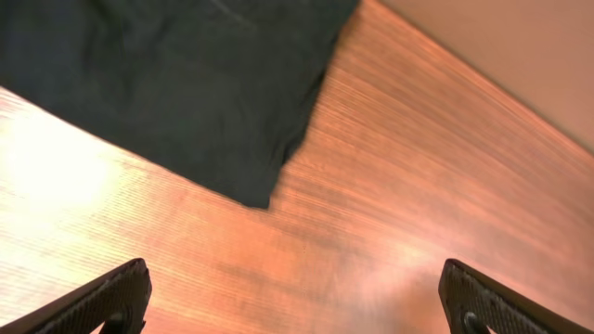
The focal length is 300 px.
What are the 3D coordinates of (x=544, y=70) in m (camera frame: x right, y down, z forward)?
(0.288, -0.114, 0.347)

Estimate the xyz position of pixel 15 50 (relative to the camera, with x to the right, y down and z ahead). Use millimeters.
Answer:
(-192, -80, 203)

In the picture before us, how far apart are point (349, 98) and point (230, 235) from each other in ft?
0.607

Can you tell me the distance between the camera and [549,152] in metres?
0.428

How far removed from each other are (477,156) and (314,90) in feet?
0.808

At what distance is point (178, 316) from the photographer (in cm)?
25.3

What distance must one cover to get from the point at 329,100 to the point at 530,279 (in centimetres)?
36.3

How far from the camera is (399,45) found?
350 mm

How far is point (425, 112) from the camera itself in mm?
356

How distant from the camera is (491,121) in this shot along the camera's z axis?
1.286 feet

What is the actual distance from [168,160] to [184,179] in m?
0.025

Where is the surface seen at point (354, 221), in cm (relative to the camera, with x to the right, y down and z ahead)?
(5.9, 5.6, 31.4)

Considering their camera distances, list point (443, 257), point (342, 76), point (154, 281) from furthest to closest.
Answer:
point (443, 257)
point (342, 76)
point (154, 281)

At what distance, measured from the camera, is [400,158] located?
339 millimetres

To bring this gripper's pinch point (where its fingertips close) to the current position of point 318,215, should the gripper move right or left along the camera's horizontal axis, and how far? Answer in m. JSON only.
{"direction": "right", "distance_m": 0.022}

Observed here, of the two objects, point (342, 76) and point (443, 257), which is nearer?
point (342, 76)

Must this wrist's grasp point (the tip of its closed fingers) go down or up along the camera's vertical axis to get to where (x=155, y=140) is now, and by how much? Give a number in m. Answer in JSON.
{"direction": "up", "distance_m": 0.055}

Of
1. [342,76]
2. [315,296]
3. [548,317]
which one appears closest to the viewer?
[548,317]

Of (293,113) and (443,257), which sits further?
(443,257)

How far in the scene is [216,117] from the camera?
0.238m

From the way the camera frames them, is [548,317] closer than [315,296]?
Yes

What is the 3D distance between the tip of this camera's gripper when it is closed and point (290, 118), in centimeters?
17.9

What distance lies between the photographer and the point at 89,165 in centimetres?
23.9

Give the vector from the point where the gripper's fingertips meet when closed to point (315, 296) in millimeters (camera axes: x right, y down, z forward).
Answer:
(18, 92, 199)

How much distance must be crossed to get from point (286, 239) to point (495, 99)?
13.19 inches

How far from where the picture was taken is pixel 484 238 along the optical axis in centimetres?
37.5

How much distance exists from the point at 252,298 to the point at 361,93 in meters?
0.235
